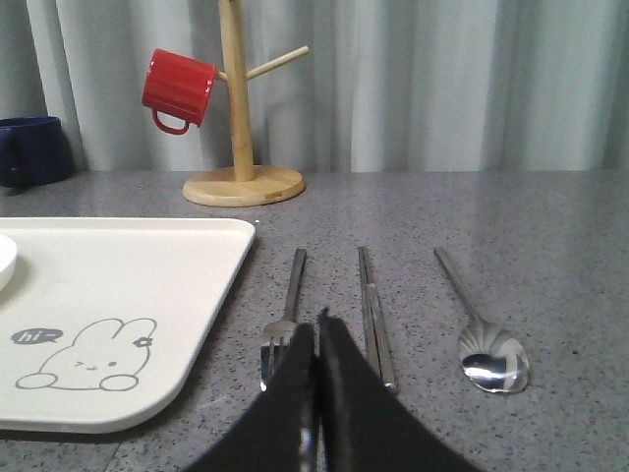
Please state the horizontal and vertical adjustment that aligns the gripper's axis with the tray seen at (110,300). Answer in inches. 5.8 in to the left and 4.0 in down.
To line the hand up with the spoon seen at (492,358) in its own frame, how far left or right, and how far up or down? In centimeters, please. 9.7 cm to the right and 9.5 cm down.
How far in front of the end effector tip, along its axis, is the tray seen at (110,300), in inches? 8.1 in.
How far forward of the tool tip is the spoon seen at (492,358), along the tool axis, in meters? 0.132 m.
